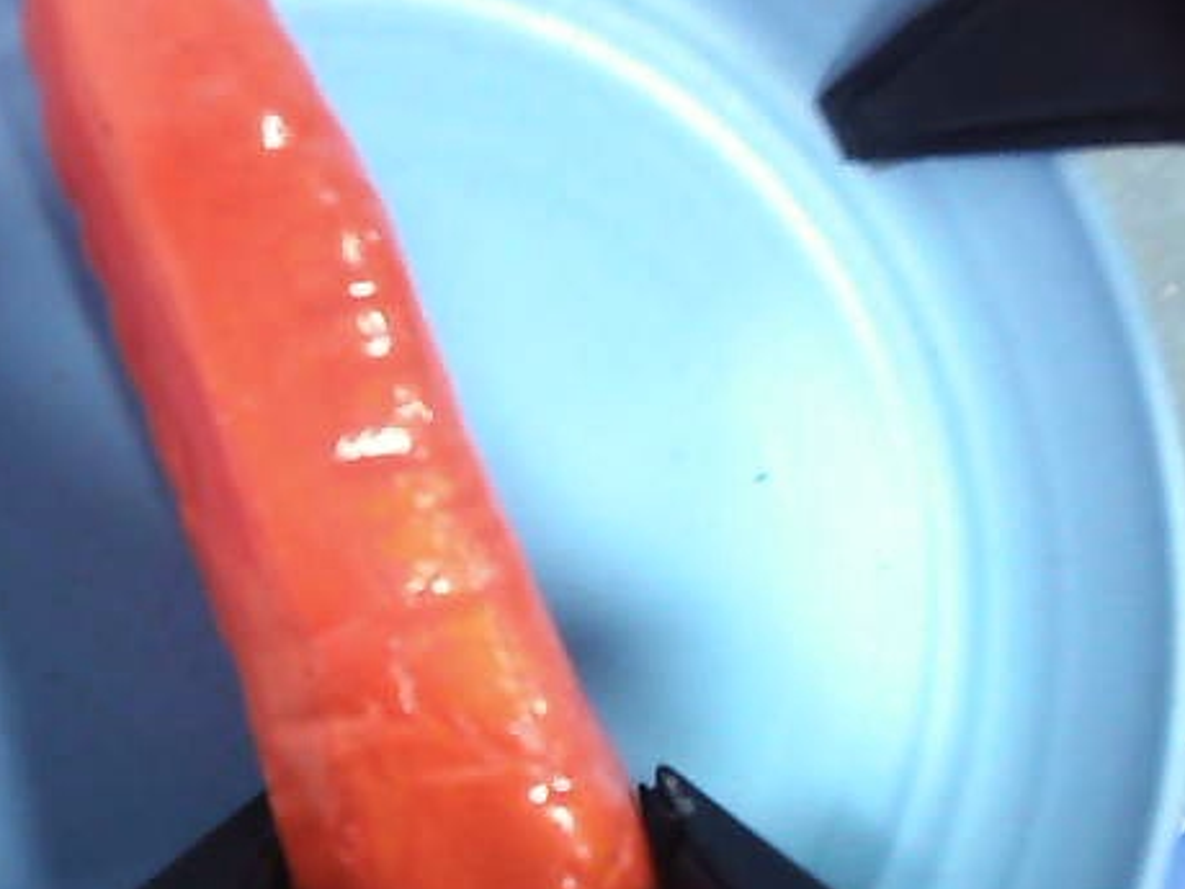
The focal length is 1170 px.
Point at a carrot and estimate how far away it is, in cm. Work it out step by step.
Pixel: (444, 774)
Endpoints: (204, 571), (486, 481)
Span in pixels = sqrt((486 - 204)**2 + (571 - 481)**2) = 296 px
Physical span ~ 2.8 cm
Depth = focal length * physical span / span in pixels = 1170 * 2.8 / 296 = 11.1 cm
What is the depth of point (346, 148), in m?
0.11
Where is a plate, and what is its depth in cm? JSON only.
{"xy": [820, 421], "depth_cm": 18.9}
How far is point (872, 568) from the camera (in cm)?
18.9
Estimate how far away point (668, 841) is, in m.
0.12
